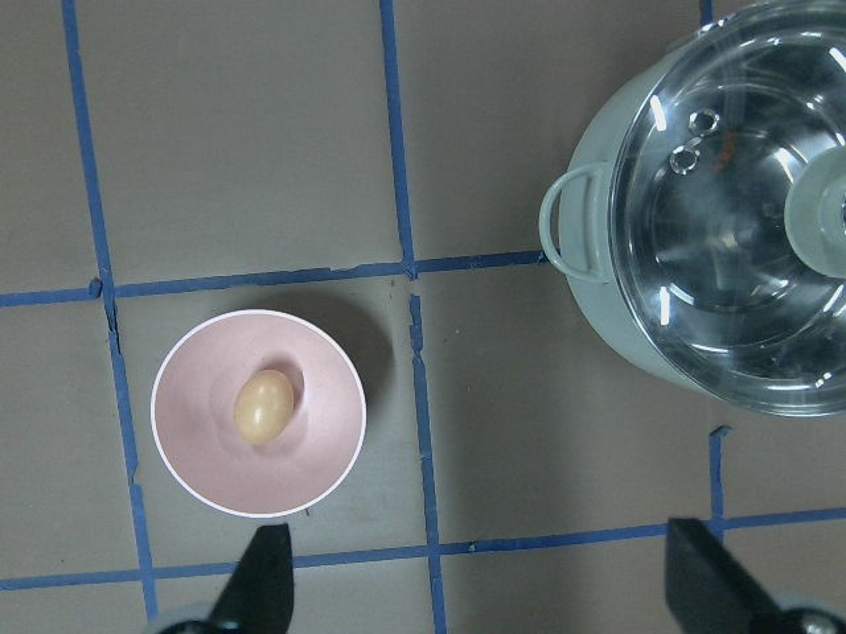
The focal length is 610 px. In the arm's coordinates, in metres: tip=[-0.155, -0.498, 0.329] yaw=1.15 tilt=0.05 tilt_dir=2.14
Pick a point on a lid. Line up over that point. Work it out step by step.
Lid: at (730, 192)
Spot straight below the gripper: (434, 359)
Error right in the picture ≈ 0.212 m
Error up in the picture ≈ 0.122 m
Picture right, in the arm's axes = (cos(yaw), sin(yaw)) = (cos(1.15), sin(1.15)) = (0.408, 0.913)
Picture up, in the arm's axes = (-sin(yaw), cos(yaw)) = (-0.913, 0.408)
Move = error right × picture right + error up × picture up = 0.212 × (0.408, 0.913) + 0.122 × (-0.913, 0.408) = (-0.025, 0.243) m
Goal = tip + move = (-0.155, -0.498) + (-0.025, 0.243) = (-0.180, -0.255) m
Length of the move = √((-0.025)² + 0.243²) = 0.244 m
Lined up before the move (within 0.02 m)? 0.244 ≥ 0.02, so no
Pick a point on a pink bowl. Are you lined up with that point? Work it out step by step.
Pink bowl: at (278, 478)
Spot straight below the gripper: (434, 359)
Error right in the picture ≈ -0.123 m
Error up in the picture ≈ -0.085 m
Picture right, in the arm's axes = (cos(yaw), sin(yaw)) = (cos(1.15), sin(1.15)) = (0.408, 0.913)
Picture up, in the arm's axes = (-sin(yaw), cos(yaw)) = (-0.913, 0.408)
Move = error right × picture right + error up × picture up = -0.123 × (0.408, 0.913) + (-0.085) × (-0.913, 0.408) = (0.027, -0.147) m
Goal = tip + move = (-0.155, -0.498) + (0.027, -0.147) = (-0.128, -0.645) m
Length of the move = √(0.027² + (-0.147)²) = 0.149 m
Lined up (within 0.02 m)? 0.149 ≥ 0.02, so no
